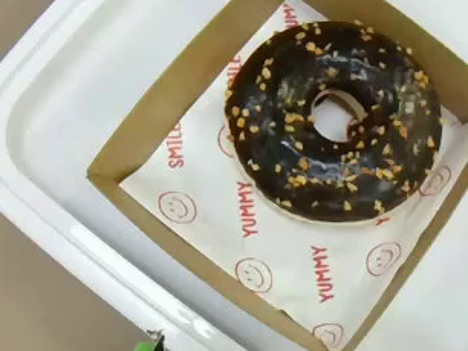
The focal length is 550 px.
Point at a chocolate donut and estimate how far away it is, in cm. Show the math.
Pixel: (355, 180)
Edges: (274, 35), (395, 206)
Span in the image = √((395 − 274)² + (206 − 35)²) = 209 px
Real span ≈ 8.9 cm
Distance from the camera = focal length × real span ÷ span in the image = 550 × 8.9 ÷ 209 = 23.4 cm
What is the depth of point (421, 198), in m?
0.256
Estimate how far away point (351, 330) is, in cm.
24.2
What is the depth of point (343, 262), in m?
0.247
